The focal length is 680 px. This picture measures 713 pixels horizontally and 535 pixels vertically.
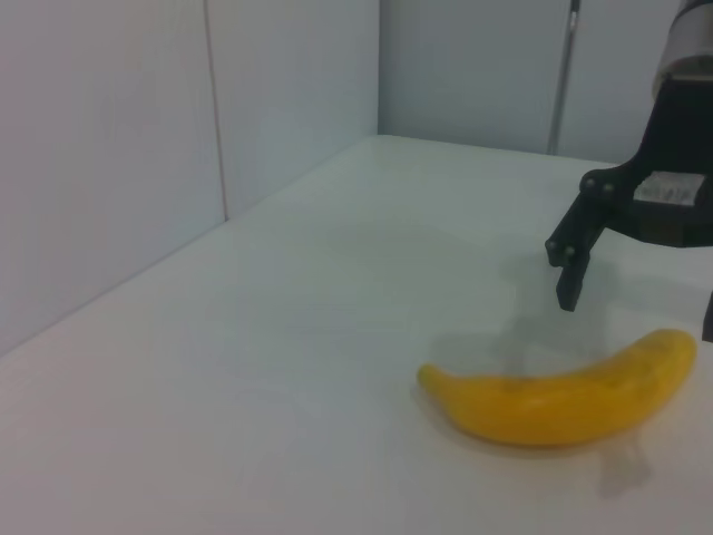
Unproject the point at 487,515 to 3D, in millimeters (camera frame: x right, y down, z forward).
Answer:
(68, 120, 335)

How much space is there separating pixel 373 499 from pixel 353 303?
19.8 cm

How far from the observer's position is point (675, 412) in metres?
0.404

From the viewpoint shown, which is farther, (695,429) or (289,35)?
(289,35)

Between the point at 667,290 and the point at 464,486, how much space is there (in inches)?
11.05

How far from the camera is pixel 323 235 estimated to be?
63.4cm

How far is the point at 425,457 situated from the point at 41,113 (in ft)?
1.052

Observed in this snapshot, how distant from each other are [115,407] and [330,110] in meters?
0.492

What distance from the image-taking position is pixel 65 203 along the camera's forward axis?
0.473 m

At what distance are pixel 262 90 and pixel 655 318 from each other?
16.05 inches

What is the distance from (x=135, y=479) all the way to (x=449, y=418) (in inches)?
6.96

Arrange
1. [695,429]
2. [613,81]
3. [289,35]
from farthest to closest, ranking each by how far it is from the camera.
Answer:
[613,81] > [289,35] > [695,429]

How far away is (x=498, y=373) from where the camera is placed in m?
0.438

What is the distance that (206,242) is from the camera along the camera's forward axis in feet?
2.039

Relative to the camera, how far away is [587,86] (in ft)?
2.674

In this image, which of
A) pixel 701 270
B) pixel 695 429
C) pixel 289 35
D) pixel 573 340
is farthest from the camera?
pixel 289 35

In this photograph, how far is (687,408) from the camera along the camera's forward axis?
0.407 metres

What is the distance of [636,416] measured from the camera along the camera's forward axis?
381mm

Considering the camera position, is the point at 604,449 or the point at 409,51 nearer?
the point at 604,449

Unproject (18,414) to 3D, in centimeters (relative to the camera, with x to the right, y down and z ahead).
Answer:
(-19.6, 8.5, 40.7)

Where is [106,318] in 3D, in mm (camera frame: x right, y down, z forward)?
(-179, 35, 504)

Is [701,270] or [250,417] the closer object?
[250,417]

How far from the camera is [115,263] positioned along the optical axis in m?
0.533
